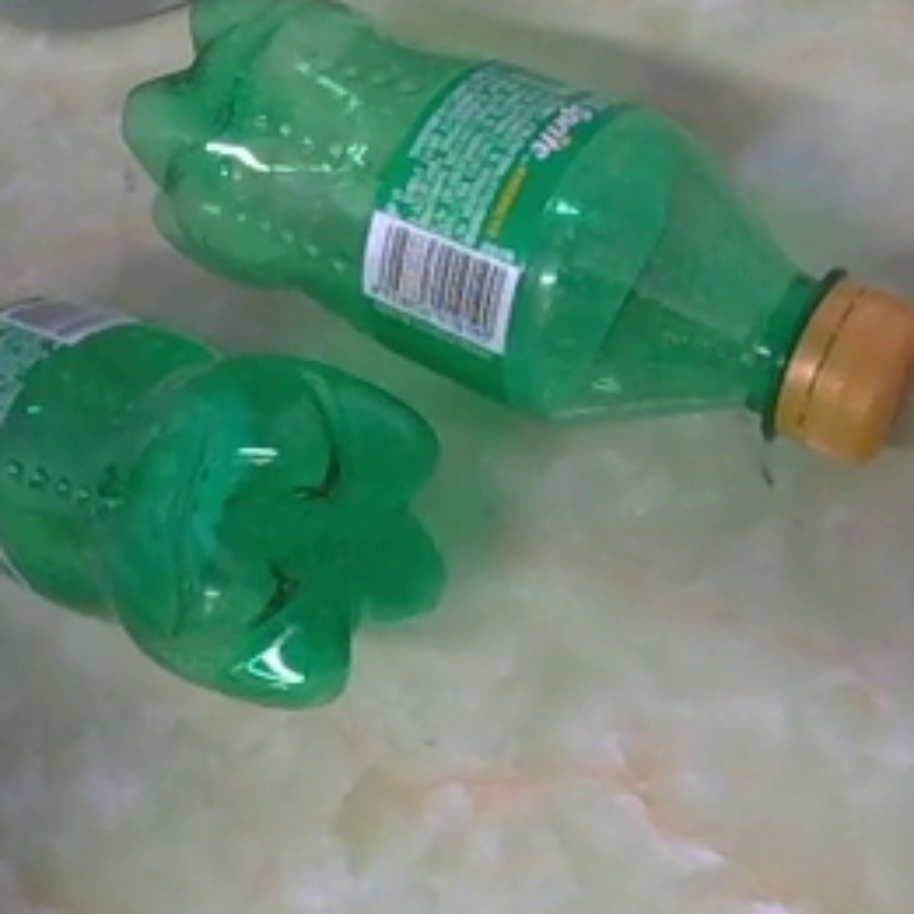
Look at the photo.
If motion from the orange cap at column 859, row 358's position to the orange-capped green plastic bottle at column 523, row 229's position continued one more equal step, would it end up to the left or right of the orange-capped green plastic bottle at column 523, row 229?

left

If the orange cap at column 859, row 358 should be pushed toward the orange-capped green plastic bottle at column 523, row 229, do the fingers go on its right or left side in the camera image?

right

